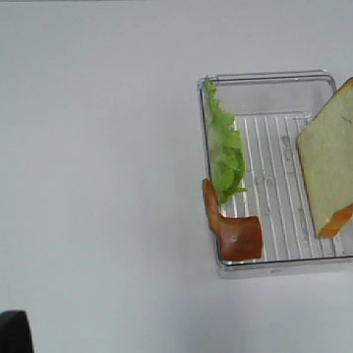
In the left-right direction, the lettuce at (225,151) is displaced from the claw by 2.2 cm to the right.
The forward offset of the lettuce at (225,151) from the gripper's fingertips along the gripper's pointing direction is 29.3 cm.
